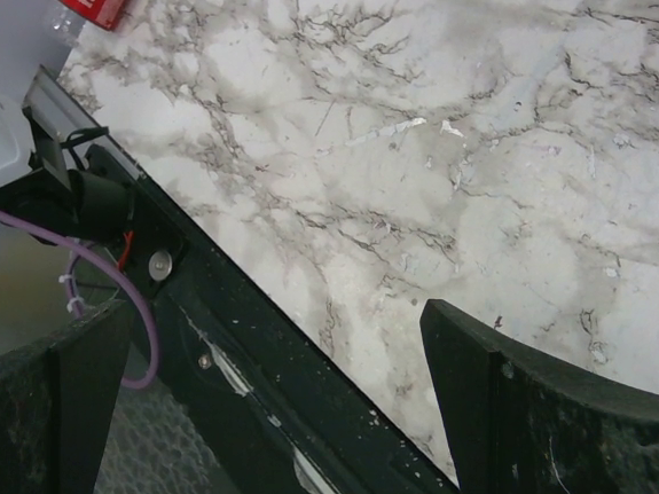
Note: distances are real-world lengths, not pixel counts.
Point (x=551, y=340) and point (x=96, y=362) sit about 0.248m from each other.
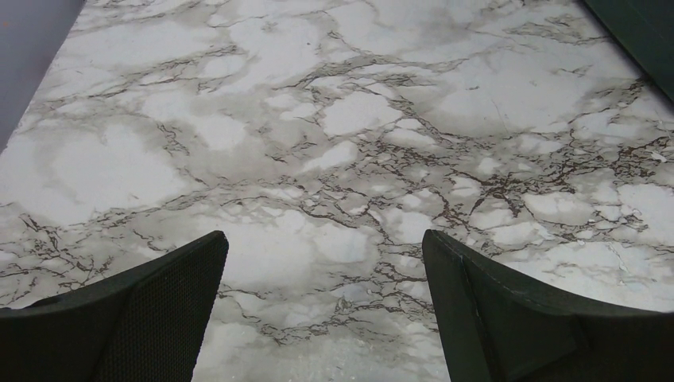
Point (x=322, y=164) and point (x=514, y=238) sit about 0.128m from each other.
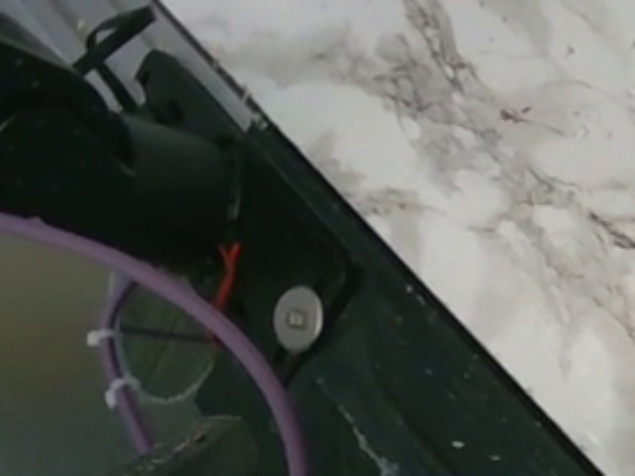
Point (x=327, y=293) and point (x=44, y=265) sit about 0.237m from each other.
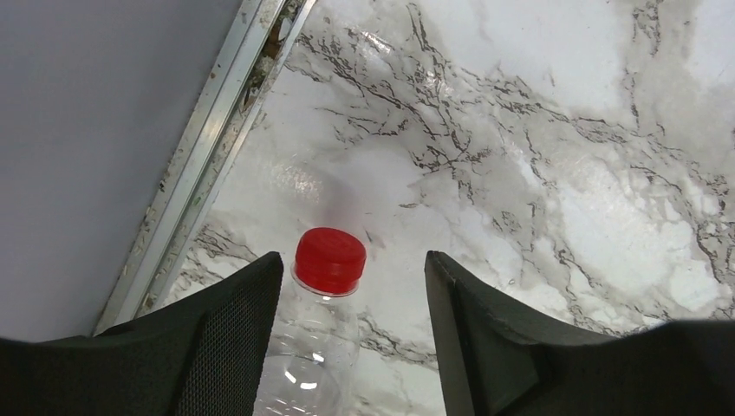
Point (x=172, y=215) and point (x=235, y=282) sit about 0.151m from each other.
